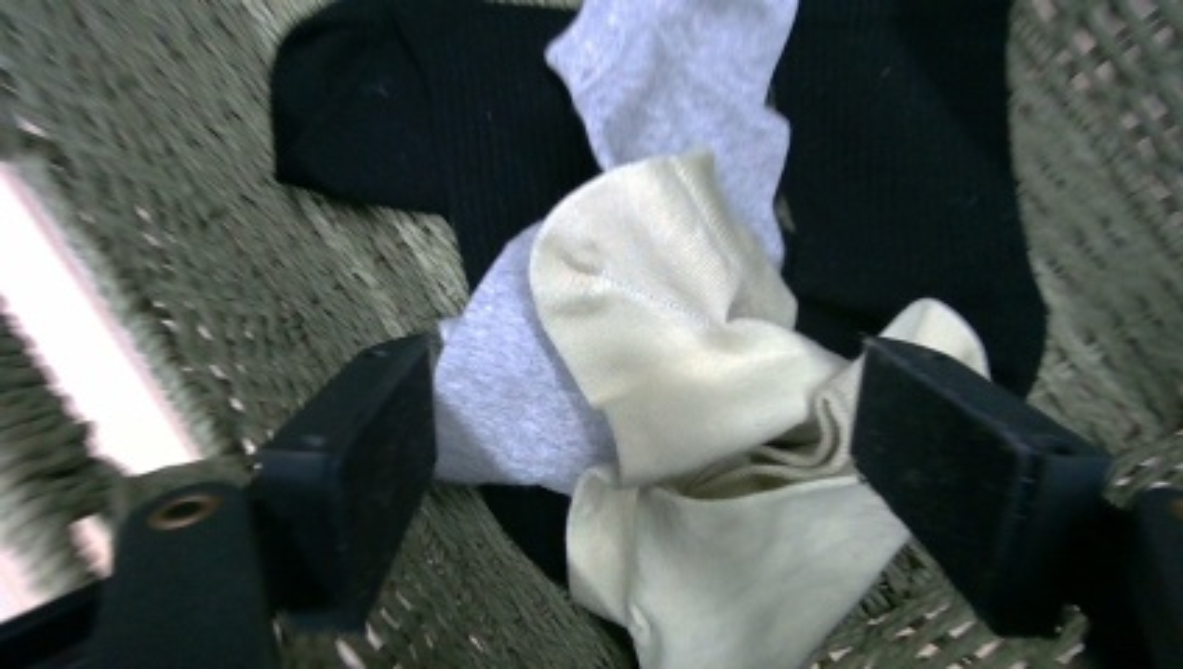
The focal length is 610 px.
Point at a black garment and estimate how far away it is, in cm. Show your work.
Position in the image: (888, 82)
Endpoints: (792, 205), (1015, 191)
Span in the image = √((1015 - 792)² + (205 - 191)²) = 223 px
Real span ≈ 7.0 cm
Distance from the camera = focal length · real span / span in the image = 610 · 7.0 / 223 = 19.1 cm
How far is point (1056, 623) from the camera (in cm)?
7.0
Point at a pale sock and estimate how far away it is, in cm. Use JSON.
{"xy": [662, 65], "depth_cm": 16.8}
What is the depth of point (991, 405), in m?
0.07
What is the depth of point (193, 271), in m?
0.17
